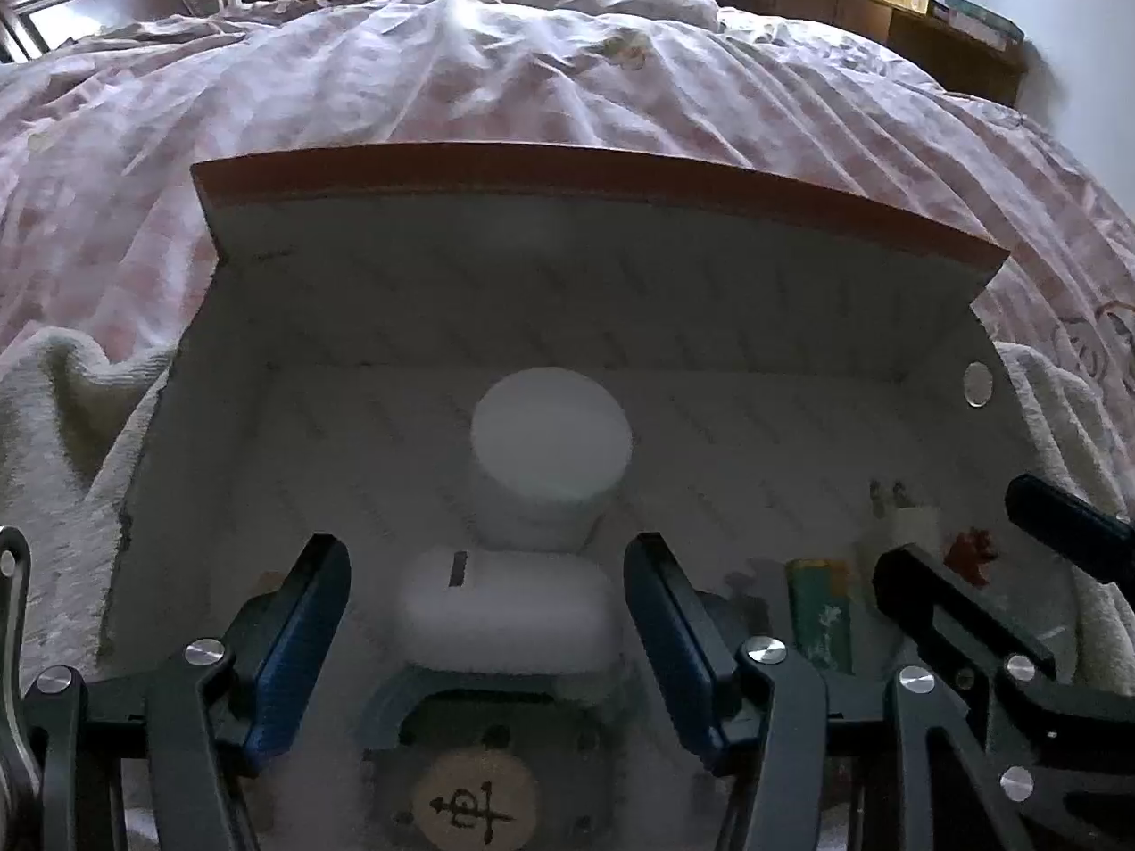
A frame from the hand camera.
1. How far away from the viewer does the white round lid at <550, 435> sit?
13.5 cm
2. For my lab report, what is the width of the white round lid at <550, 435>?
4.0 cm
